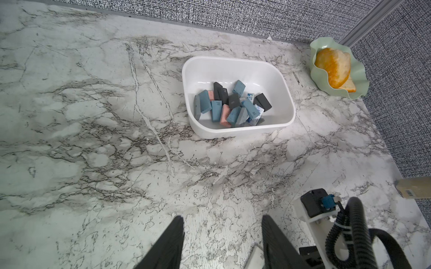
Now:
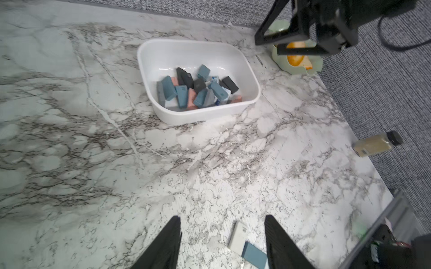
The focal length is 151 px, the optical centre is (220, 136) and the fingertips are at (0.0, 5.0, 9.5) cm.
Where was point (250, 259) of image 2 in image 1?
out of view
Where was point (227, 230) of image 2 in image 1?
[245, 252]
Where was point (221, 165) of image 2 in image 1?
[245, 184]
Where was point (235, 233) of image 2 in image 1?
[252, 257]
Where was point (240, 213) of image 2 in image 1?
[259, 238]
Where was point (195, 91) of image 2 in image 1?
[229, 107]
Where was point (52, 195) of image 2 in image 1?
[98, 189]
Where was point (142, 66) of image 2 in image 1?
[185, 80]
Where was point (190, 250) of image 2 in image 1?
[207, 265]
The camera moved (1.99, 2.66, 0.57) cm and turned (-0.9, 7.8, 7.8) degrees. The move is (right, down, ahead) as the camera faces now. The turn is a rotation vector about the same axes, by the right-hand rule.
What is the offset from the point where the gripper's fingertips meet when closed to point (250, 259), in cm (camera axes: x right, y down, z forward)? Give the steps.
In image 1: out of view, so can't triangulate
Depth: about 25.9 cm
Right of the camera: about 5.2 cm
Down from the camera: about 19.7 cm
Offset = (right, down, depth) - fingertips = (5.2, 19.7, 25.9) - (0.0, 5.0, 9.5) = (5.2, 14.7, 16.4) cm
Would the fingertips close on that exact spot? no
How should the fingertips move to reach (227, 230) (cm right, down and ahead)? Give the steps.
In image 1: (245, 252)
Lens distortion: small
Corrected for the turn = (245, 252) rotated by (0.9, -7.8, -7.8) degrees = (239, 243)
Disparity in y = 243 - 230 = 13 px
Pixels from centre = 243 - 136 = 107 px
Depth = (focal length * move down - pixels from centre * move ahead) / disparity = (151 * 2.66 - 107 * 0.57) / 13 = (401.66 - 60.99) / 13 = 340.67 / 13 = 26.2 cm
Right of the camera: about 1.3 cm
Down from the camera: about 15.2 cm
Offset = (right, down, depth) - fingertips = (1.3, 15.2, 26.2) - (0.0, 5.0, 9.5) = (1.3, 10.2, 16.7) cm
Would the fingertips close on that exact spot? no
